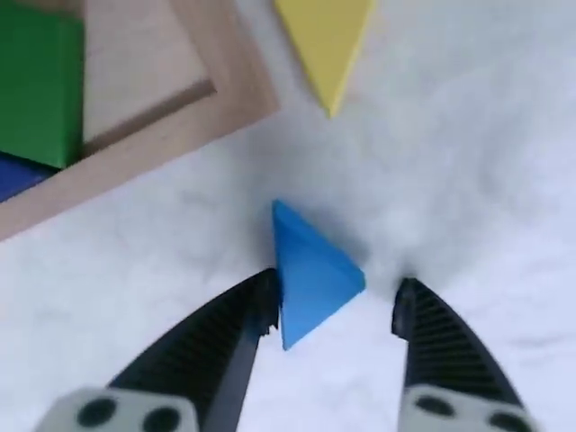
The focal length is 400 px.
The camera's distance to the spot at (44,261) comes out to 12.8 centimetres.
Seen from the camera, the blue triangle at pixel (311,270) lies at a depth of 11.1 centimetres.
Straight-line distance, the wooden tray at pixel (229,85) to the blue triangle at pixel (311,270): 5.2 centimetres.
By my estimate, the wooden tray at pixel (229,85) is 8.9 centimetres from the camera.
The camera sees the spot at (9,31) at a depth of 8.8 centimetres.
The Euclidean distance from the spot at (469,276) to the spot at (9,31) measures 12.8 centimetres.
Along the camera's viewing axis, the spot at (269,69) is 9.4 centimetres out.
